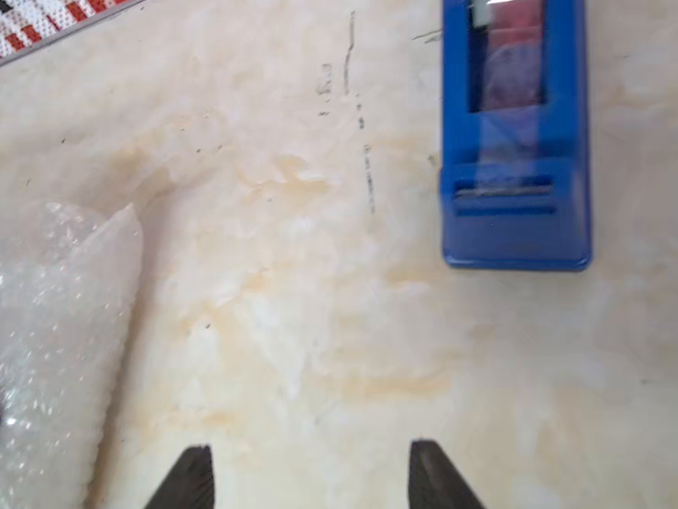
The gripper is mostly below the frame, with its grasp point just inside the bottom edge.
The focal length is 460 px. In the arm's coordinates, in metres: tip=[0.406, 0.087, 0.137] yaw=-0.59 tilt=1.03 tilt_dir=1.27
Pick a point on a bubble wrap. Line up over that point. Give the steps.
Bubble wrap: at (17, 325)
Where the gripper would land: (430, 489)
Error right in the picture ~ -0.191 m
Error up in the picture ~ 0.067 m
Picture right, in the arm's axes = (cos(yaw), sin(yaw)) = (cos(-0.59), sin(-0.59)) = (0.831, -0.556)
Picture up, in the arm's axes = (-sin(yaw), cos(yaw)) = (0.556, 0.831)
Move = error right * picture right + error up * picture up = -0.191 * (0.831, -0.556) + 0.067 * (0.556, 0.831) = (-0.121, 0.162) m
Goal = tip + move = (0.406, 0.087) + (-0.121, 0.162) = (0.285, 0.249) m
Length of the move = sqrt((-0.121)**2 + 0.162**2) = 0.202 m
Lined up before the move (within 0.02 m)? 0.202 >= 0.02, so no
